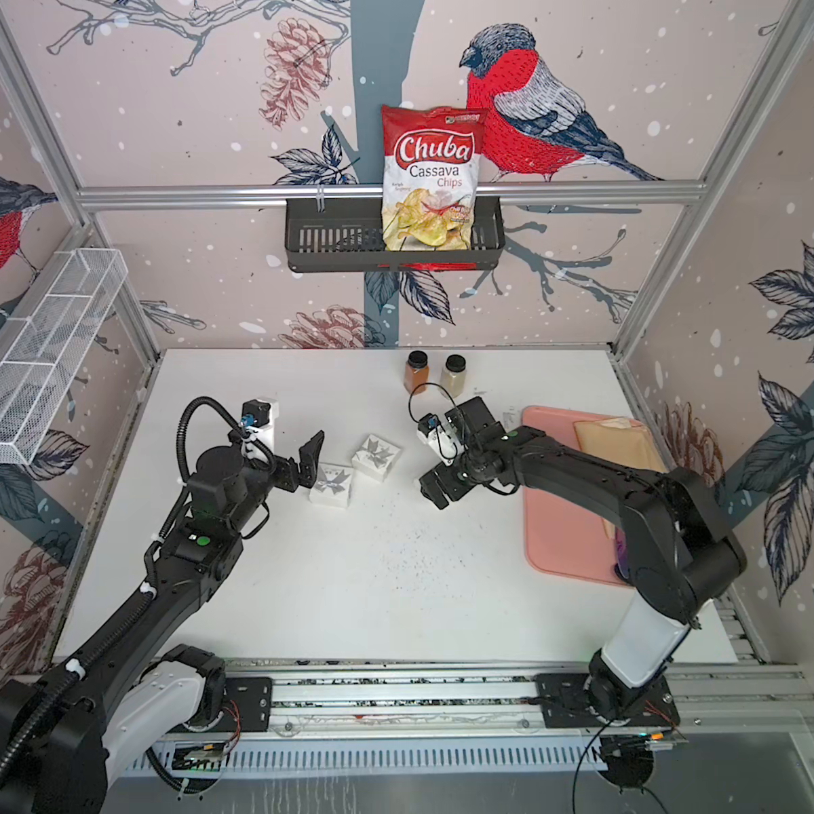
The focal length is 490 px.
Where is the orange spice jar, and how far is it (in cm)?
(416, 367), 108.1 cm
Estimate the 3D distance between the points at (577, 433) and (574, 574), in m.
0.314
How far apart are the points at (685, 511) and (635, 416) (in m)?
0.665
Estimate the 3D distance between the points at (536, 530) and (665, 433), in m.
0.440
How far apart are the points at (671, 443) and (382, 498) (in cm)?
65.5
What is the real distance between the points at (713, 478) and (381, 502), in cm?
64.3
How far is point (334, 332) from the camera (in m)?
1.239
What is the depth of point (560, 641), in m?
0.794
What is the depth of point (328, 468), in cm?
97.6
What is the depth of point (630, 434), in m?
1.055
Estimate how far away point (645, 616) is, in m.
0.552
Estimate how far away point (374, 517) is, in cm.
95.7
